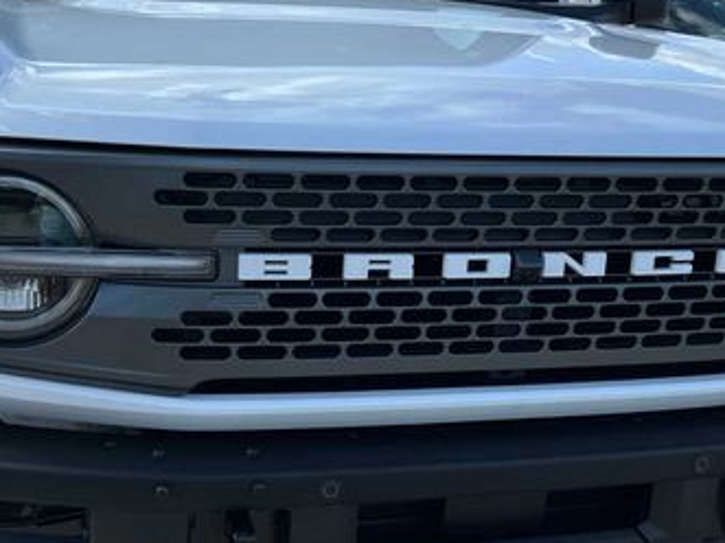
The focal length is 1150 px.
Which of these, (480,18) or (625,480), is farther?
(480,18)

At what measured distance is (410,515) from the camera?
6.39 feet

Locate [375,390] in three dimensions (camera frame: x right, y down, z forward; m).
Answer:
(0.02, 0.19, 1.86)

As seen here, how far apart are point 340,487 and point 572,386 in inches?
17.9

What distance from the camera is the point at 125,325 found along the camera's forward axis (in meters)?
1.72

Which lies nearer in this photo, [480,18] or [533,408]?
[533,408]

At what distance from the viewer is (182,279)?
1.73 meters

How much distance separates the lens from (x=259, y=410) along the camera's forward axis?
5.82ft

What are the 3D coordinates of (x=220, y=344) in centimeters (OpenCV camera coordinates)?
(-22, 11, 175)

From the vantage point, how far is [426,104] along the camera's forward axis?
6.12 feet

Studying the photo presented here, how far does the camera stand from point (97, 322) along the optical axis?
1.72 metres

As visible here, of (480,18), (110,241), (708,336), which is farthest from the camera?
(480,18)

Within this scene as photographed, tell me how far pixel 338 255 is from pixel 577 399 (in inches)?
19.9

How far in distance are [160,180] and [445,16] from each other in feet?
4.34

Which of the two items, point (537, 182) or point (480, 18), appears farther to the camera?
point (480, 18)

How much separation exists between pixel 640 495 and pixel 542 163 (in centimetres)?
64

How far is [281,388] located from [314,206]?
302 millimetres

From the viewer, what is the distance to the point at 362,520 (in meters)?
1.92

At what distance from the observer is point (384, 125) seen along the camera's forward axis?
1779 mm

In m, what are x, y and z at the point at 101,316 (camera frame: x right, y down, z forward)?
(-0.39, 0.07, 1.72)

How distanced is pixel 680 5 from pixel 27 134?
10040mm

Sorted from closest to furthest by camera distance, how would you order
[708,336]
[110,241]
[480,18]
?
1. [110,241]
2. [708,336]
3. [480,18]

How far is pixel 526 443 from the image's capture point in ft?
6.34
